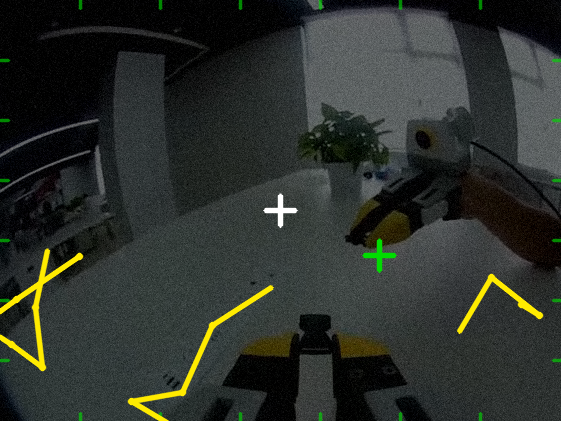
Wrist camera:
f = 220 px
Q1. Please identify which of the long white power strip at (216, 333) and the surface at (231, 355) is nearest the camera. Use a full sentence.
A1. Of the surface at (231, 355) and the long white power strip at (216, 333), the one nearer the lens is the surface at (231, 355).

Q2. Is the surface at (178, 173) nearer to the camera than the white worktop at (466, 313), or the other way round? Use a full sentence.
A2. Of the two, the white worktop at (466, 313) and the surface at (178, 173), the one nearest the camera is the white worktop at (466, 313).

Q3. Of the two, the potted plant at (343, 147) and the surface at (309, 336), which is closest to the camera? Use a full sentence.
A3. Of the potted plant at (343, 147) and the surface at (309, 336), the shallower in depth is the surface at (309, 336).

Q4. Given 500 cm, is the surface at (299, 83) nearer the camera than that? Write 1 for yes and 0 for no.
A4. 1

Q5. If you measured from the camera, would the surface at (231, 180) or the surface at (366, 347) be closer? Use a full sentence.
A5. Looking at the surface at (231, 180) and the surface at (366, 347), what sits nearer the lens is the surface at (366, 347).

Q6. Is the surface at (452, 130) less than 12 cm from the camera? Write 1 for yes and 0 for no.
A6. 0

